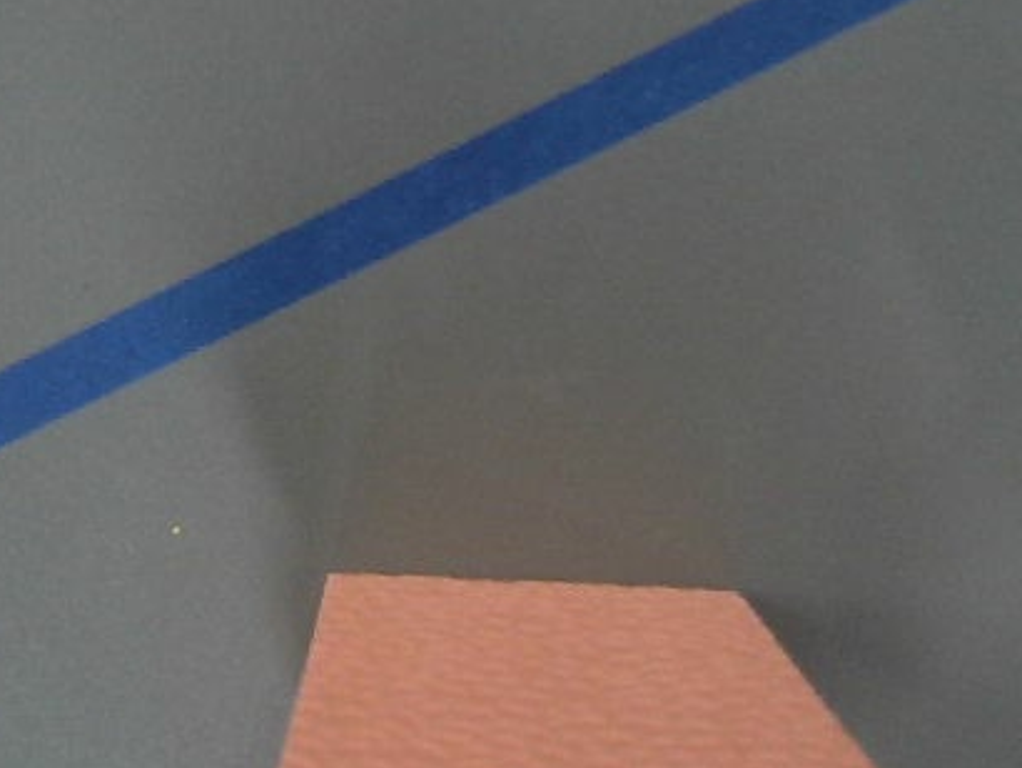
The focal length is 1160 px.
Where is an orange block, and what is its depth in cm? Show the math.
Location: (479, 719)
Edges: (295, 715), (828, 715)
Apparent size = 828 − 295 = 533 px
Physical size ≈ 5.9 cm
Depth = focal length × physical size ÷ apparent size = 1160 × 5.9 ÷ 533 = 12.8 cm
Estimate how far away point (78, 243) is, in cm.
16.7
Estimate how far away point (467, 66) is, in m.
0.166
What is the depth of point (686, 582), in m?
0.172
